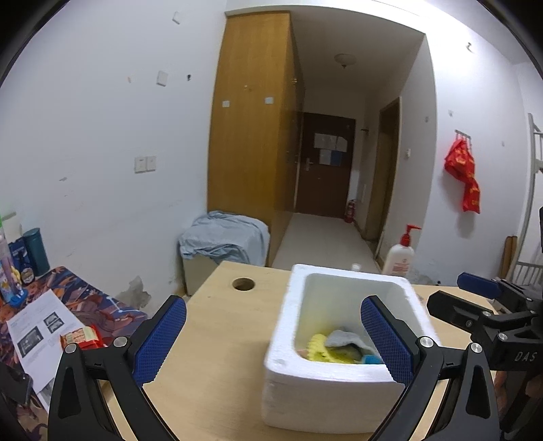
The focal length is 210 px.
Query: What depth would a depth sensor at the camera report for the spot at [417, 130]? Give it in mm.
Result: 1436mm
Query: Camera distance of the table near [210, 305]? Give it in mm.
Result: 430mm
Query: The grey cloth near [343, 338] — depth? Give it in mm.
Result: 243mm
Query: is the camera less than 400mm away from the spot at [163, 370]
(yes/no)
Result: yes
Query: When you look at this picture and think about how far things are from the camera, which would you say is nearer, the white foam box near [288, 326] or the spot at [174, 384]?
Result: the white foam box near [288, 326]
